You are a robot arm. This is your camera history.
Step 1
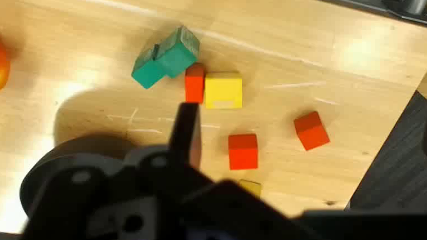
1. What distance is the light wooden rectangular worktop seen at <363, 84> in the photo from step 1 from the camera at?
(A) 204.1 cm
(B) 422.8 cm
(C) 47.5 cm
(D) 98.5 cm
C
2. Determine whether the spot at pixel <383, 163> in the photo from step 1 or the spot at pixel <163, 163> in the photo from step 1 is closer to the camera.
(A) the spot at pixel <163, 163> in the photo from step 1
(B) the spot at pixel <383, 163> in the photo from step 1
A
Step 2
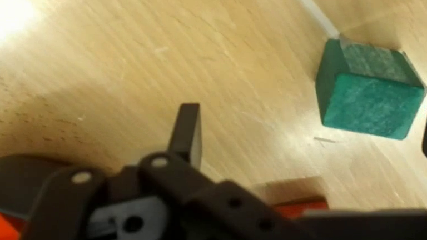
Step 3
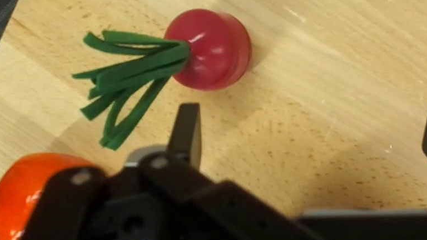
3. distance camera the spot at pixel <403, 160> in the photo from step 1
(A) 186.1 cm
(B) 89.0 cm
A
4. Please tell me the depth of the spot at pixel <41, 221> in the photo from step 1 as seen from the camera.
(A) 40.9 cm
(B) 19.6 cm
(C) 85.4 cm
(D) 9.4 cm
D
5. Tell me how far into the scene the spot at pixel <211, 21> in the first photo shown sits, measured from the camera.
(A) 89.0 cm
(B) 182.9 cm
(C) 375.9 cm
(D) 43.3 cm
D
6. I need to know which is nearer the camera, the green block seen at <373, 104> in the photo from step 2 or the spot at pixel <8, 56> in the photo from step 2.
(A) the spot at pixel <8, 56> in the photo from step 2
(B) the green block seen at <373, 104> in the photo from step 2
B
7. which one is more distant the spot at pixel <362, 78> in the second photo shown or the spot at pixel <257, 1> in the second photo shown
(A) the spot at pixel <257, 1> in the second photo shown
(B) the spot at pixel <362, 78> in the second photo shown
A
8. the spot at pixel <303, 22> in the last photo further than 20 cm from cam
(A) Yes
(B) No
A
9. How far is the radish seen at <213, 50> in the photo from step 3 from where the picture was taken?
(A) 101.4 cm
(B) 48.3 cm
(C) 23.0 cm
C
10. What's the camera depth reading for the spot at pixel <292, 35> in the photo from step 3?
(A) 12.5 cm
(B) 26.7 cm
B
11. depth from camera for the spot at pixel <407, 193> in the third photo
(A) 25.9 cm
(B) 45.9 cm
A
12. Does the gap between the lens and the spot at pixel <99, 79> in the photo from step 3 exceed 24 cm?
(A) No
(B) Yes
A
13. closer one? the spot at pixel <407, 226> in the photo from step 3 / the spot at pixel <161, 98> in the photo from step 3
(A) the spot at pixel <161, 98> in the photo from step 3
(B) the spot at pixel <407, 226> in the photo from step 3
B
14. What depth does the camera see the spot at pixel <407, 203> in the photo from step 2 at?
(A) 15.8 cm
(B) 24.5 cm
B
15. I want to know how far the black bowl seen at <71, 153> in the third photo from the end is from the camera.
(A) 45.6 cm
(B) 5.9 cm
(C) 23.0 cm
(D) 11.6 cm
A
